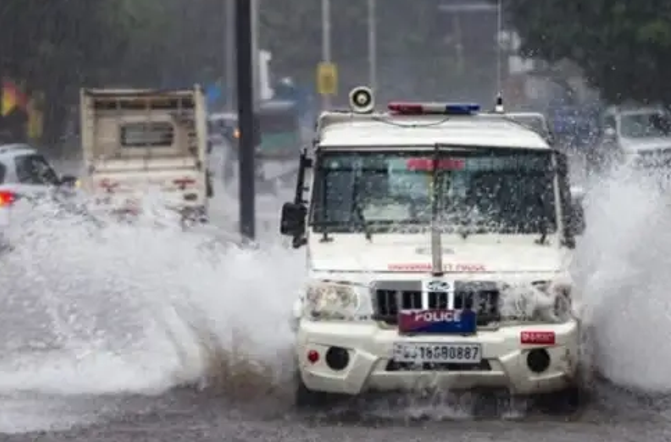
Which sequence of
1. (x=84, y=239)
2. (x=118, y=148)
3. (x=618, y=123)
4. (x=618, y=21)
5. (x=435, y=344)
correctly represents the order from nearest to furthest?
(x=435, y=344), (x=84, y=239), (x=118, y=148), (x=618, y=123), (x=618, y=21)

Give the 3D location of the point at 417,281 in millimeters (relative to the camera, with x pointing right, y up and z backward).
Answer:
(465, -343, -14018)

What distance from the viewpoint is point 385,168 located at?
15.2 metres

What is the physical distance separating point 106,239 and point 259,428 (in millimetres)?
4739

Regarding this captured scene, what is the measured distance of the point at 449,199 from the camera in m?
15.1

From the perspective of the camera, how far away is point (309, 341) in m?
14.0

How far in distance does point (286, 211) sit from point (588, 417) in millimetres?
2274

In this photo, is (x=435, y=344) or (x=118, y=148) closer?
(x=435, y=344)

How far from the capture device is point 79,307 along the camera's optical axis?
75.3 feet

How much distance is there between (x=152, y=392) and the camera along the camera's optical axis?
16018 millimetres

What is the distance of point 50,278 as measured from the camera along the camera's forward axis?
20193mm

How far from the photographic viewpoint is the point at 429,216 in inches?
592

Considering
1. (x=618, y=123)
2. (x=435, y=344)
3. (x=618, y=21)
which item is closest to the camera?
(x=435, y=344)

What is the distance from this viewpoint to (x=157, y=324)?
17416 mm

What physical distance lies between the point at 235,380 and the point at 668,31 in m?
49.4

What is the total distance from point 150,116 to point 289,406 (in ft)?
77.6

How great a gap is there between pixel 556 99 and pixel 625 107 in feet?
65.2

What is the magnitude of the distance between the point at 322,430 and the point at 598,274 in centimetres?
363

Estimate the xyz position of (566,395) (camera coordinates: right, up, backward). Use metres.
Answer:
(1.33, -1.01, -14.22)

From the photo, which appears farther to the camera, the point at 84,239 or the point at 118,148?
the point at 118,148

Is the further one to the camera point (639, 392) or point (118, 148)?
point (118, 148)

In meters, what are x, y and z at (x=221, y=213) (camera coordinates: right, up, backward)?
(-1.87, 0.13, -40.68)

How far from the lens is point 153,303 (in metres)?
17.2
